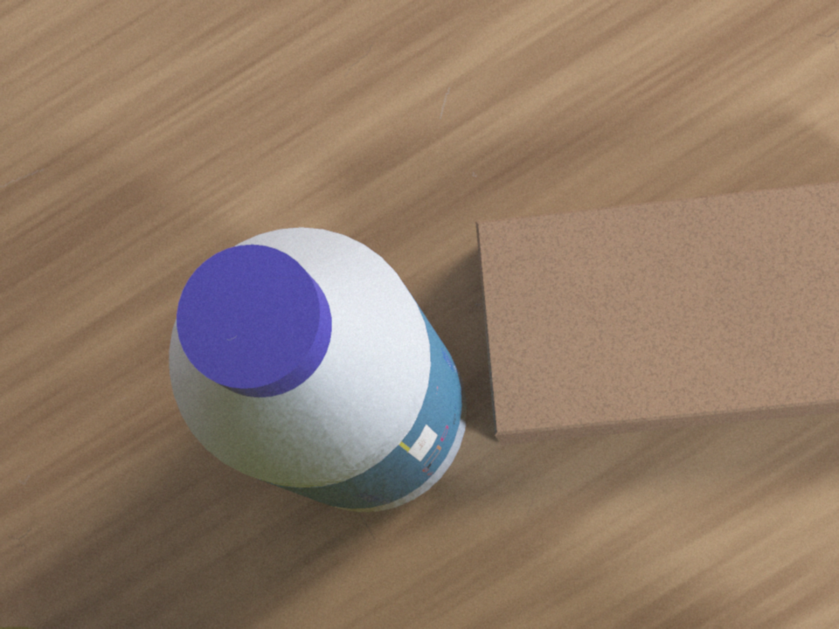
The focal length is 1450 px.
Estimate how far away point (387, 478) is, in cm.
36.9
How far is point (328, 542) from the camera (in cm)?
42.7
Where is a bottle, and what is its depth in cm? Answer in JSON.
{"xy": [315, 371], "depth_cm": 30.8}
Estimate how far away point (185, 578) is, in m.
0.430
